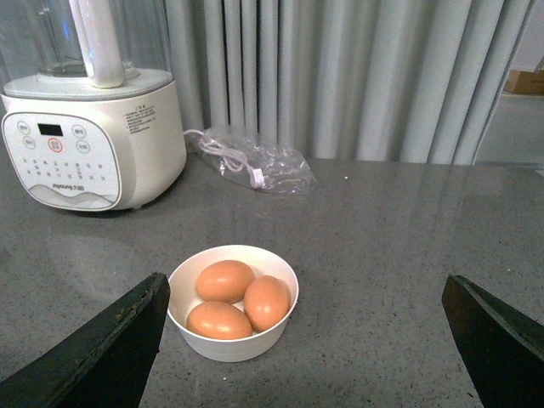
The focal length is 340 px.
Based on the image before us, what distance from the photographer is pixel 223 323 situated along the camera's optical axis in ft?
0.901

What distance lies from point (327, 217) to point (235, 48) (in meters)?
0.352

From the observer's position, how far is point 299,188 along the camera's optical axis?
0.564m

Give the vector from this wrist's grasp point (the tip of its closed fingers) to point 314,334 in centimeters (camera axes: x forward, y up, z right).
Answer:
(21.3, -9.5, 3.1)

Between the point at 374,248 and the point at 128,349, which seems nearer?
the point at 128,349

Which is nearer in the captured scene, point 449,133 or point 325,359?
point 325,359

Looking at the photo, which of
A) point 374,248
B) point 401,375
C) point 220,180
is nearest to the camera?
point 401,375

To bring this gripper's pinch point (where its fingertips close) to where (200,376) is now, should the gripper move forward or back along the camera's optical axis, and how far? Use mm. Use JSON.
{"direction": "forward", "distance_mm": 176}

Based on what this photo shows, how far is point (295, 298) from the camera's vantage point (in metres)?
0.292

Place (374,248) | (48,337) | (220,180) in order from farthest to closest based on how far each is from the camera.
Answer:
(220,180) → (374,248) → (48,337)

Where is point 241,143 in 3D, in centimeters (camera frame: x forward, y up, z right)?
(63.2, 12.1, -5.7)

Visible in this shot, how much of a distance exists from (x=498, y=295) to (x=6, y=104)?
0.602 meters

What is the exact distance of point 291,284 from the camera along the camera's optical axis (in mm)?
315

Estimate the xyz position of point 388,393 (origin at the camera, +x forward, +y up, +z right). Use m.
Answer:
(0.265, -0.147, 0.091)

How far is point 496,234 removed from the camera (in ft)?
1.522

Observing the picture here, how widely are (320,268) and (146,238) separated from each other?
0.228 m

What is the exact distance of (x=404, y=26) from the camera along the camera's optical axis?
22.19 inches

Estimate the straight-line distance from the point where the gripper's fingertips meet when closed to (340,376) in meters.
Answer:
0.218

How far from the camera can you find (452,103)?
627 mm

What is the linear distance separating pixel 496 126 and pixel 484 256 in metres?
0.377

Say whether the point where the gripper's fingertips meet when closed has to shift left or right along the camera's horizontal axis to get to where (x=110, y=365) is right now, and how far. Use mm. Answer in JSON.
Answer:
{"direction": "left", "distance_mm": 43}

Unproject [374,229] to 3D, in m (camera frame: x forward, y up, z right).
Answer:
(0.470, -0.029, 0.141)

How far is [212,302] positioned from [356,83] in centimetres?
52.5

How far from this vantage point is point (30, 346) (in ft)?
0.980

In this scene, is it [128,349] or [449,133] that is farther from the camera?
[449,133]

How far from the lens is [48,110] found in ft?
1.273

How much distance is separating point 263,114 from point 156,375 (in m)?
0.516
